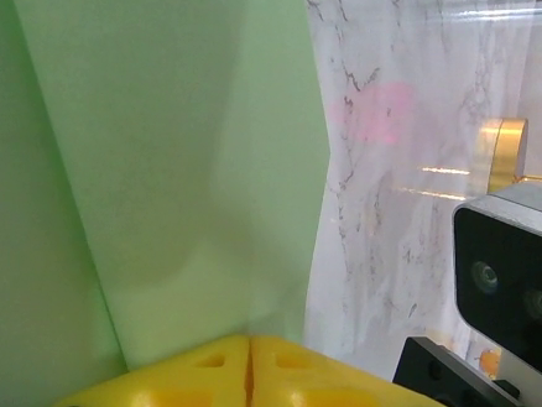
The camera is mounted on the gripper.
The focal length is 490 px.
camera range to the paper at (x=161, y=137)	0.08 meters.
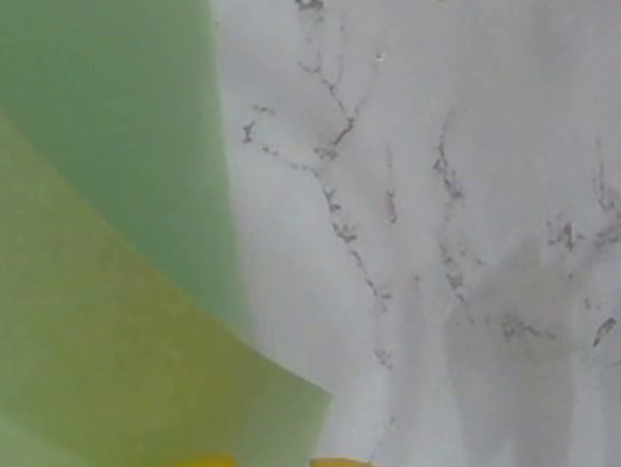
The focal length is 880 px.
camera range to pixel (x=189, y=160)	0.13 meters.
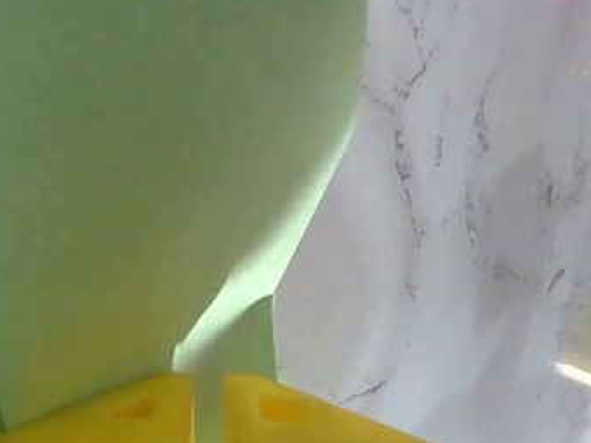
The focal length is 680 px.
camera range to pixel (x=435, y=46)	0.13 meters.
